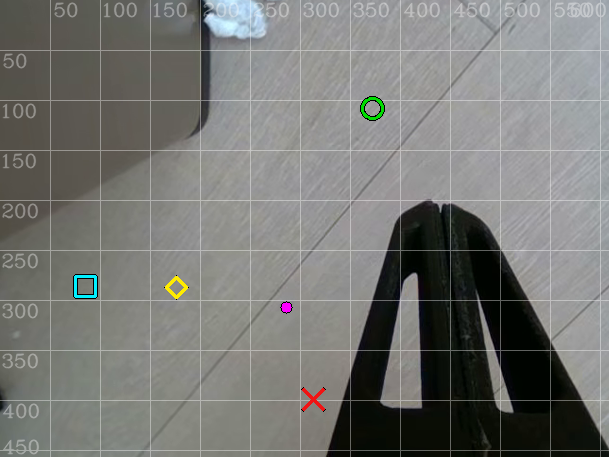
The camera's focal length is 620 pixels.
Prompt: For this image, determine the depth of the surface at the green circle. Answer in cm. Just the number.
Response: 46.4

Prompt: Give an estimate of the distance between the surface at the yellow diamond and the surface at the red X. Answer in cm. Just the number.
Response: 15.7

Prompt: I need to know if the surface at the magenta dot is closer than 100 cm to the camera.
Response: Yes.

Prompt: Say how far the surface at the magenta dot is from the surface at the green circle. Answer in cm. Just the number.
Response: 18.3

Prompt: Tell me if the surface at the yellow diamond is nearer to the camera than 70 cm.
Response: Yes.

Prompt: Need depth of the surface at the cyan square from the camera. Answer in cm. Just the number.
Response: 55.2

